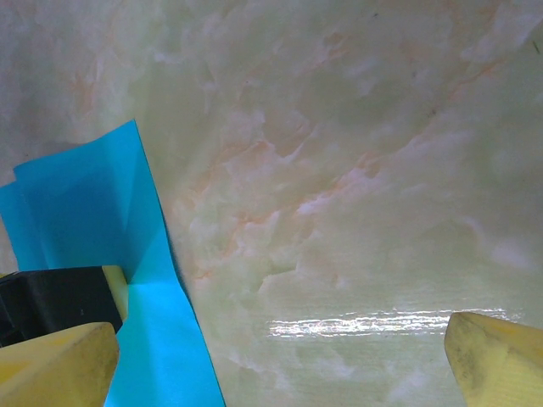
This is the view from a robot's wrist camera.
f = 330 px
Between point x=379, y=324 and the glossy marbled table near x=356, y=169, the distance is 6.8 cm.
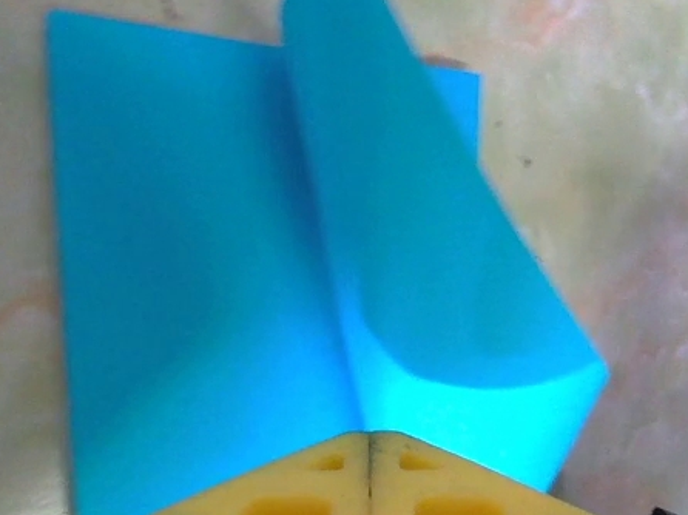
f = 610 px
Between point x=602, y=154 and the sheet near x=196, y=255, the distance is 14.5 cm.
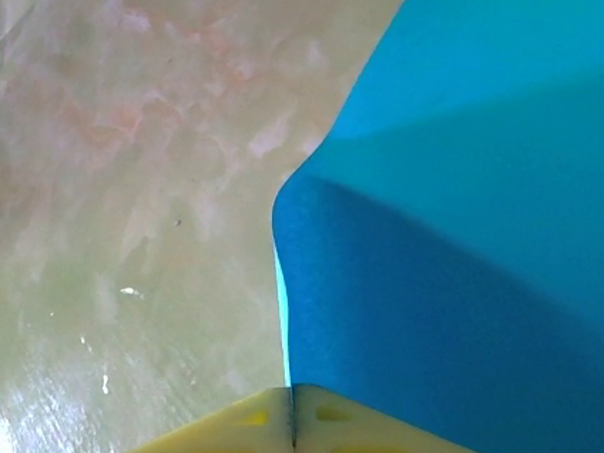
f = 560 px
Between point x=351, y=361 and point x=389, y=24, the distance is 7.6 cm.
